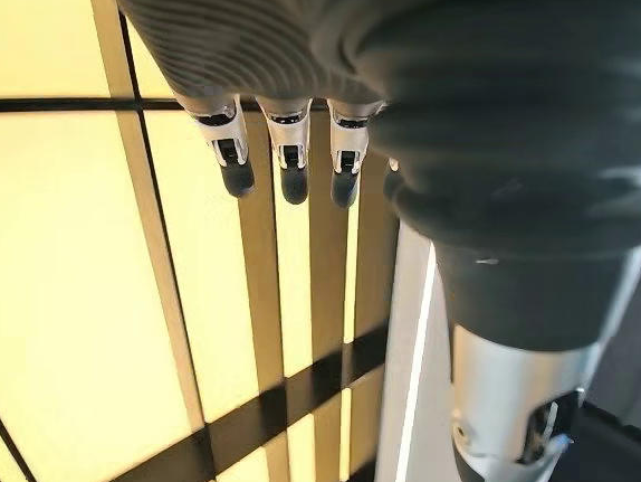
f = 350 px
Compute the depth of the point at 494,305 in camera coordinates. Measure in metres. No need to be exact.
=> 0.07 m
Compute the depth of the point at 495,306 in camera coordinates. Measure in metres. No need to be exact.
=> 0.07 m
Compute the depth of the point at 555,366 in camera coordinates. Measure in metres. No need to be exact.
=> 0.07 m
